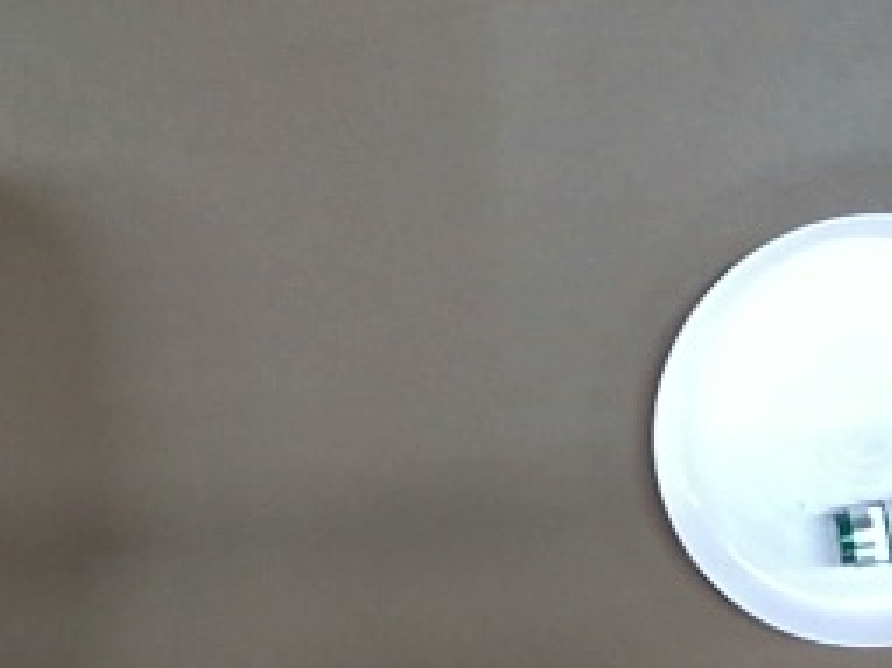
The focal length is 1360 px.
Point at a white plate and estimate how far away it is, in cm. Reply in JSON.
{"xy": [876, 354], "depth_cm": 58.2}
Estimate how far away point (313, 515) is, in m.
0.612
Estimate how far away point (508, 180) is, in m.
0.582
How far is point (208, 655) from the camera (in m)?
0.626
